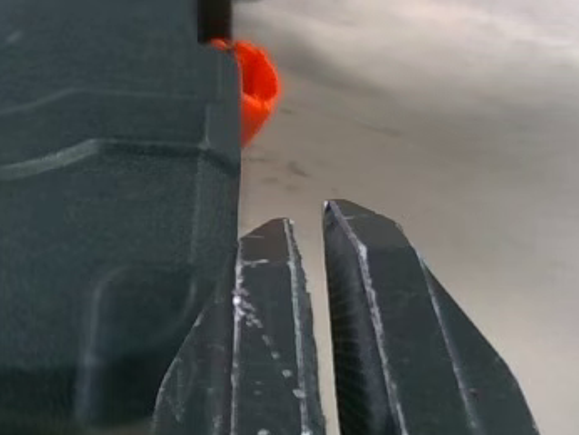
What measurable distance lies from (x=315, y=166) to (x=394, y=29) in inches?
4.05

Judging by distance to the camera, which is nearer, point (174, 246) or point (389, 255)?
point (389, 255)

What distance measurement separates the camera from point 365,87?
10.23 inches

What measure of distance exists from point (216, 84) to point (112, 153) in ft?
0.120

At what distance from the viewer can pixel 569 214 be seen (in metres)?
0.253

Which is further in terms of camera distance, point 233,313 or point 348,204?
point 348,204

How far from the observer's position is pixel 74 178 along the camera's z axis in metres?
0.128

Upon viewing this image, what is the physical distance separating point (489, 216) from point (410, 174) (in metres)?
0.031

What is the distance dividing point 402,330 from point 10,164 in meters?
0.090

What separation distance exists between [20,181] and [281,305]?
0.076 m

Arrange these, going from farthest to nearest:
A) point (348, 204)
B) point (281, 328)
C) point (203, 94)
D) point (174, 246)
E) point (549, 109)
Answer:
1. point (549, 109)
2. point (203, 94)
3. point (174, 246)
4. point (348, 204)
5. point (281, 328)

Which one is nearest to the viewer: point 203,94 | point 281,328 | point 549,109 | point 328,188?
point 281,328

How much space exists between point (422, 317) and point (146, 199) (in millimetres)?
74

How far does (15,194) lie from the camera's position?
0.122 metres

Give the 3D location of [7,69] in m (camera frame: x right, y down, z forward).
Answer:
(-0.063, -0.033, 0.143)

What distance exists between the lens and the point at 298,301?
7.0 cm

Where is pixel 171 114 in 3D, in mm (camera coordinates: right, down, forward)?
(-26, -23, 146)

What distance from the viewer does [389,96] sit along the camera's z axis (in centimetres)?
26.0

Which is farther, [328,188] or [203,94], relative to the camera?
[328,188]

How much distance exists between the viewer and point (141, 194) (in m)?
0.129

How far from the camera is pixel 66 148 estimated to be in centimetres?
13.2

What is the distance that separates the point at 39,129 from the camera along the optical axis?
0.133 metres

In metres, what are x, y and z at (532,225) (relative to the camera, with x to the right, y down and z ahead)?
(0.087, 0.003, 0.242)
